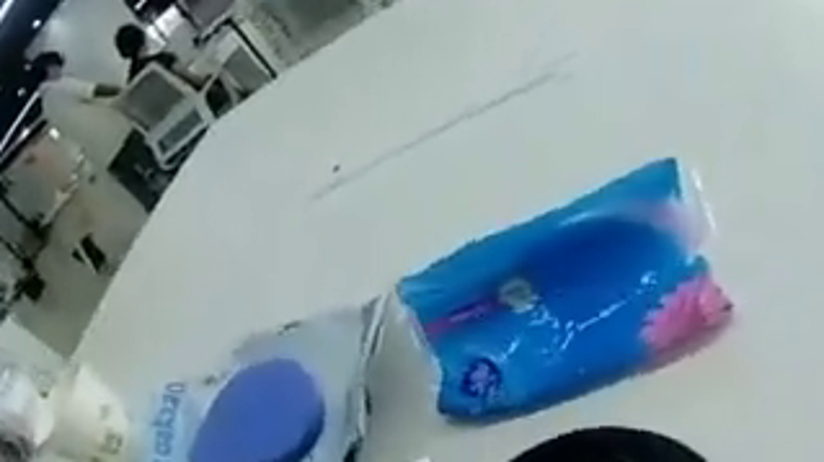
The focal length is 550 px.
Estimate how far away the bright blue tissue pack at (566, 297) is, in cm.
23.7
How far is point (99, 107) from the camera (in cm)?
268.9
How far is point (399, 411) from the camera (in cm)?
25.7
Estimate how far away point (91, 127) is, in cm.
274.0
